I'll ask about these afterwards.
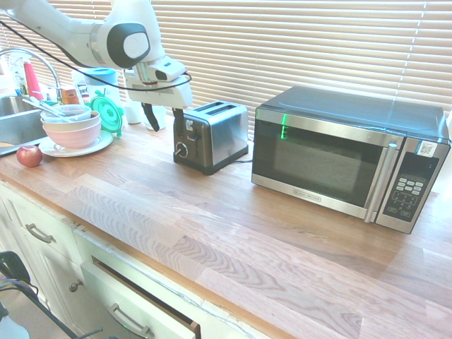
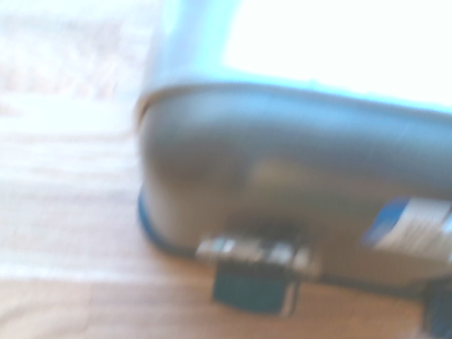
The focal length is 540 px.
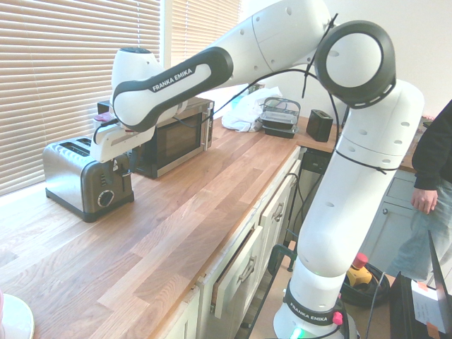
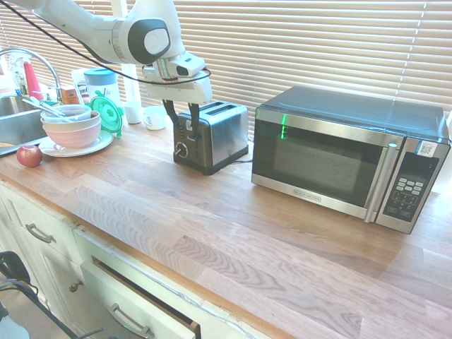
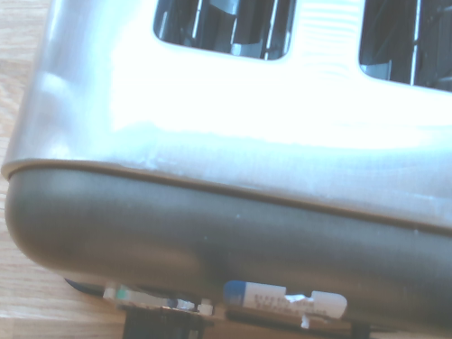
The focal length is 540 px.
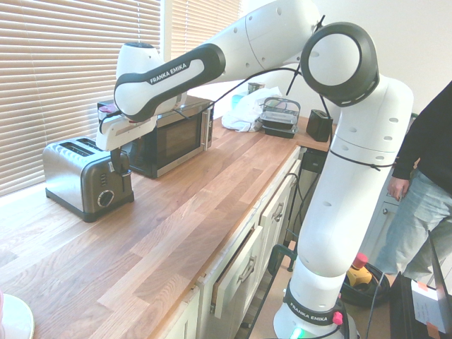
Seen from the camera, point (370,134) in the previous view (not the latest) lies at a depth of 6 inches.
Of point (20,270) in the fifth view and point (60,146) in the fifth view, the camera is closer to point (60,146) in the fifth view.
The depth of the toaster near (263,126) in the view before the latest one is 5 inches.
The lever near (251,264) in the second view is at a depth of 9 inches.
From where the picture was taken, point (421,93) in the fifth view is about 6 inches away.
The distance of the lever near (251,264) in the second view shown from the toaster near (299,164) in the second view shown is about 4 inches.
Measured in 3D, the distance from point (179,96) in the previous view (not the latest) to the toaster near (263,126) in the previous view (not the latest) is 1 inch.
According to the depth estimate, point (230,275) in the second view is 10 inches from the camera.
